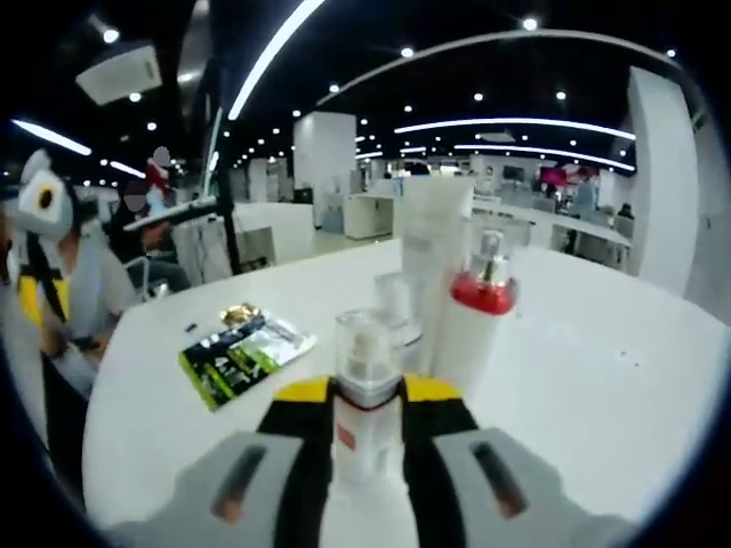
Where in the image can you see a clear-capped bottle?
(366,394)

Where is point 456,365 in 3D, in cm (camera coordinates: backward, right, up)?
(-13.6, 5.6, -6.0)

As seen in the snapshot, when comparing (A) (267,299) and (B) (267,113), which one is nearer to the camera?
(A) (267,299)

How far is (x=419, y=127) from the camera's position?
4.609 m

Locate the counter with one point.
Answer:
[594,377]

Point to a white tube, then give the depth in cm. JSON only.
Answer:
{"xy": [432, 257], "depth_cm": 14.9}

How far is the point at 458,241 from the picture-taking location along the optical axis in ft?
0.435

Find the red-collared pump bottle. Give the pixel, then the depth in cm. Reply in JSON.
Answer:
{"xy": [473, 325], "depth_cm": 12.1}

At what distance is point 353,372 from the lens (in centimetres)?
9.6

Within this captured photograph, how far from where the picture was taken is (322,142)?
379.0 centimetres

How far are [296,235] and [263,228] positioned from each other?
12.00 inches

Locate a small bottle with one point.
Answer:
[398, 314]

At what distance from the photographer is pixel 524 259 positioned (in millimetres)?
627

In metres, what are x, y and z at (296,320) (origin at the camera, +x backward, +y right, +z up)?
(-0.338, -0.105, -0.072)

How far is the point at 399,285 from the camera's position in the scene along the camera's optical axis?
6.01 inches

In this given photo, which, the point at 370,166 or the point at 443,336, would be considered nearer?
the point at 443,336

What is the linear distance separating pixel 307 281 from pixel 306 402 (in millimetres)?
405

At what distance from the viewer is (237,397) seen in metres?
0.189

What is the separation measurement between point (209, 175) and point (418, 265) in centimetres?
57.3

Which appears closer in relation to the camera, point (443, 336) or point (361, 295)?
point (443, 336)

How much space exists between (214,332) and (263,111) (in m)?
4.780

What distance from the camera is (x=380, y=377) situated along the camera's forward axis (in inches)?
3.77
